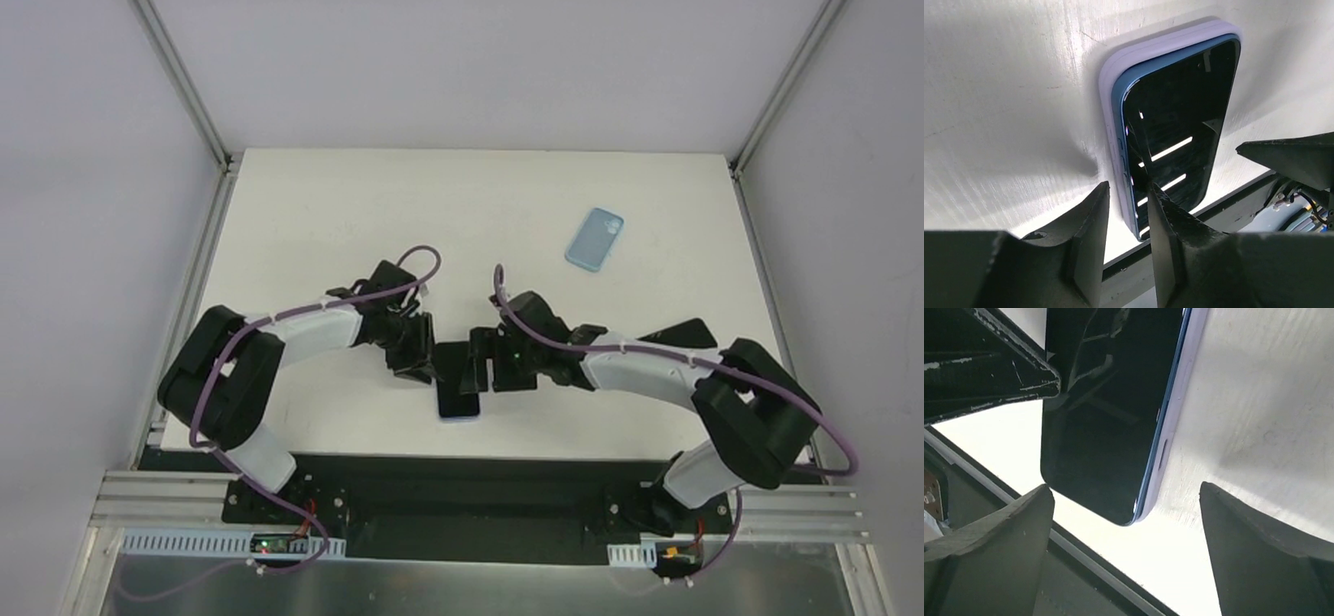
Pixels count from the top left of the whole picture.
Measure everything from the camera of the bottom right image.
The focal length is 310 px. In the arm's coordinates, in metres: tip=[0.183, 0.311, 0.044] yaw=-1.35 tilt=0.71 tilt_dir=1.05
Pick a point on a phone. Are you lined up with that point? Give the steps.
Phone: pixel (1112, 376)
Where the gripper would land if it went straight down: (1149, 469)
Offset right in the image ≈ -0.021 m
Offset up in the image ≈ 0.048 m
Image right, in the arm's axes = (cos(yaw), sin(yaw)) = (cos(-1.35), sin(-1.35)) = (0.219, -0.976)
Image up, in the arm's axes = (-sin(yaw), cos(yaw)) = (0.976, 0.219)
Move = offset right · image right + offset up · image up = -0.021 · (0.219, -0.976) + 0.048 · (0.976, 0.219) = (0.042, 0.031) m
Goal = tip + move = (0.183, 0.311) + (0.042, 0.031) = (0.225, 0.342) m
Distance to move = √(0.042² + 0.031²) = 0.052 m
Lined up (within 0.02 m)? 0.052 ≥ 0.02, so no
